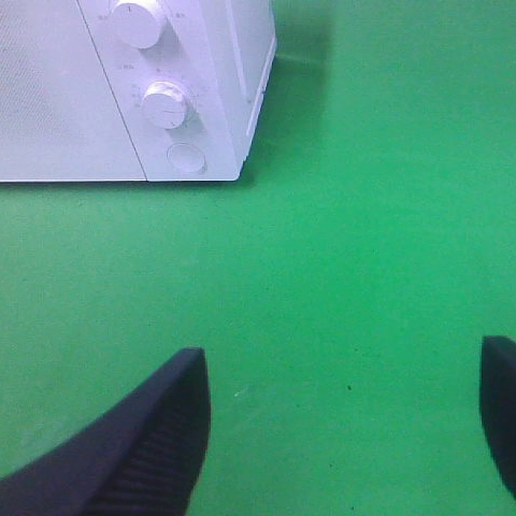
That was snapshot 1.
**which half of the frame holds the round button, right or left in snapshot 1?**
Left

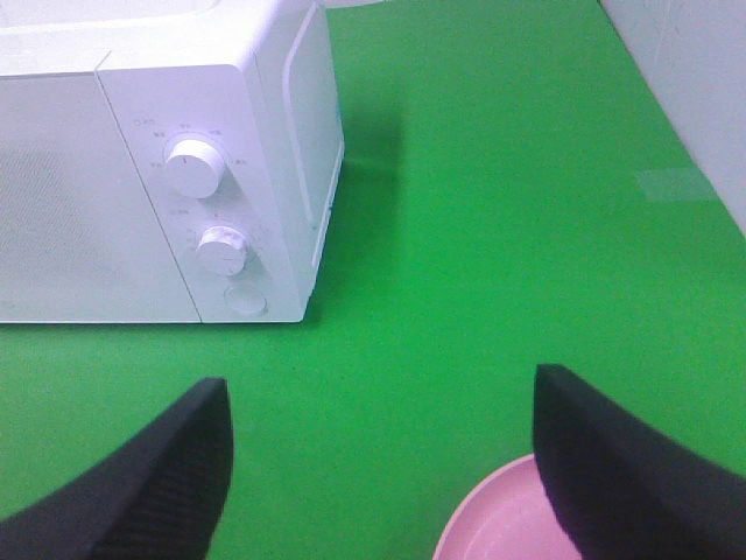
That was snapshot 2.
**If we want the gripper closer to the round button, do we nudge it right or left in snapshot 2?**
Left

